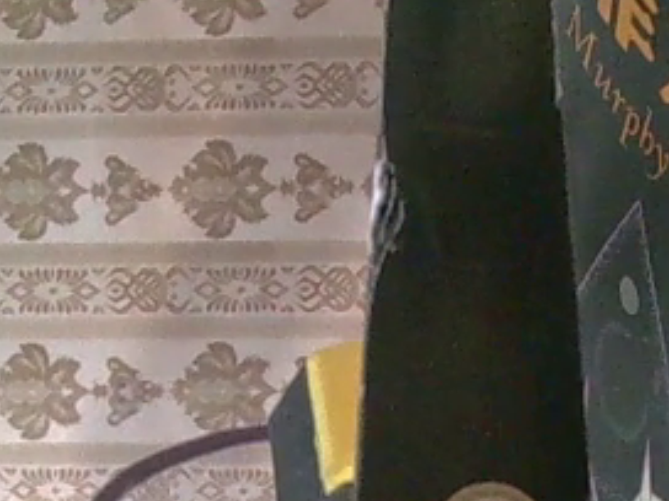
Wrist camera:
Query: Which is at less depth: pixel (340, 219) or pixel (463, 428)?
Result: Pixel (463, 428).
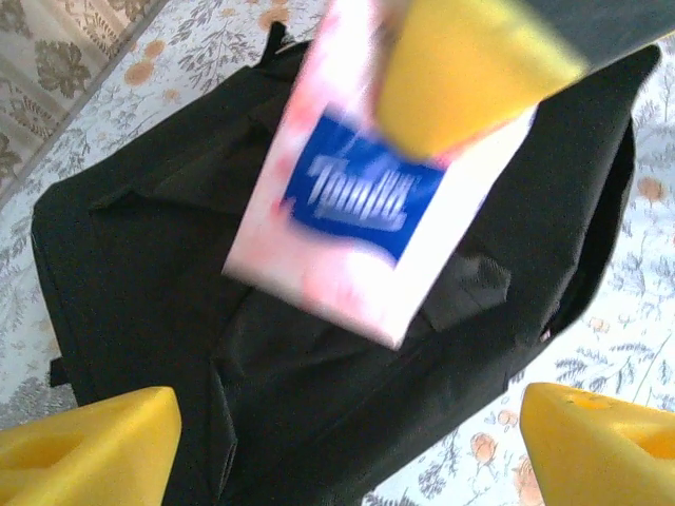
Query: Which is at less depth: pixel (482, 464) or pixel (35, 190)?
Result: Pixel (482, 464).
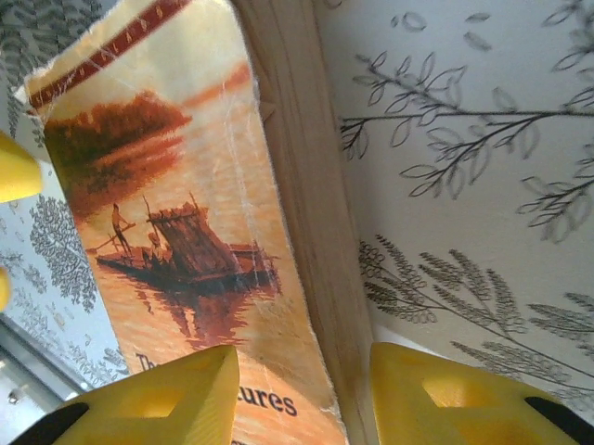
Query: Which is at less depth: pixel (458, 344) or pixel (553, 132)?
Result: Pixel (553, 132).
